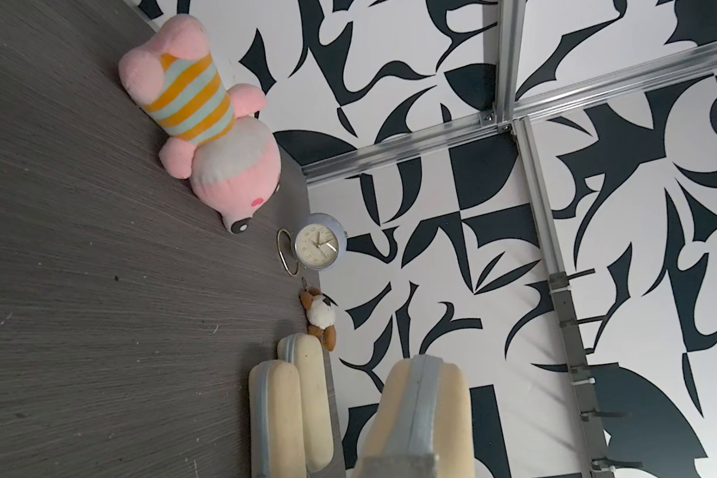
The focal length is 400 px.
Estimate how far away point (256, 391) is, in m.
0.465
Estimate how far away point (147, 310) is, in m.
0.357
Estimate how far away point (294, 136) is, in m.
0.759
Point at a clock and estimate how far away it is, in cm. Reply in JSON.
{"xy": [318, 241], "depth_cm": 64.4}
